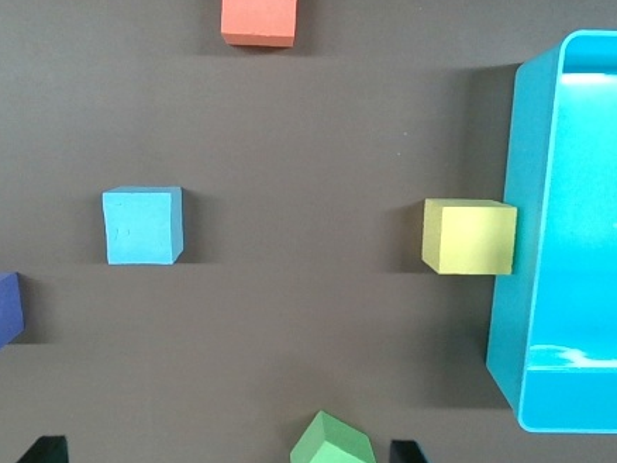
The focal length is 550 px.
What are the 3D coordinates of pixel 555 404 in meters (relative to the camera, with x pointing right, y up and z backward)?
(0.223, -0.157, -0.501)

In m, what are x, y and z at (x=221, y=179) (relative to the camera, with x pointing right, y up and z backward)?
(-0.083, 0.049, -0.518)

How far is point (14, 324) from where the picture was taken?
1.678 ft

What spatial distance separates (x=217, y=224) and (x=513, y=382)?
0.997ft

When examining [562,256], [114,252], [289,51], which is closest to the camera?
[114,252]

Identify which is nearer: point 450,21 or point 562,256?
point 450,21

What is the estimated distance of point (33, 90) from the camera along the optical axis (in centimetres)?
49.2

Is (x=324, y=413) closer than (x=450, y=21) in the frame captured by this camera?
No

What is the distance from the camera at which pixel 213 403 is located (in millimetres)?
558

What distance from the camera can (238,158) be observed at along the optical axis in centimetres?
51.5

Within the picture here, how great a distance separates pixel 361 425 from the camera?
1.874 ft

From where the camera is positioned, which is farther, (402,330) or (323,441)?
(402,330)

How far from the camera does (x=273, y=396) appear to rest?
1.837ft

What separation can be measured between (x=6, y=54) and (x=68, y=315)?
25.5 centimetres

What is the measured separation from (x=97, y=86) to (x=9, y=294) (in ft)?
0.71

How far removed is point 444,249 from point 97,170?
0.33 meters

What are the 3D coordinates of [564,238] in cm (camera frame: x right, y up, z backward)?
(24.7, -0.7, -54.4)

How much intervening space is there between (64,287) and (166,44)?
25.7 centimetres

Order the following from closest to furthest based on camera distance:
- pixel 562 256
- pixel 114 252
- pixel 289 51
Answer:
pixel 114 252, pixel 289 51, pixel 562 256

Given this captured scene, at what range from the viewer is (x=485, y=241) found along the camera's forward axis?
480 millimetres

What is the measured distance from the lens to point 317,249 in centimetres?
53.5

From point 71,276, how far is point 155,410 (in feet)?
0.54

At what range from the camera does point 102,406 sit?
55.2cm
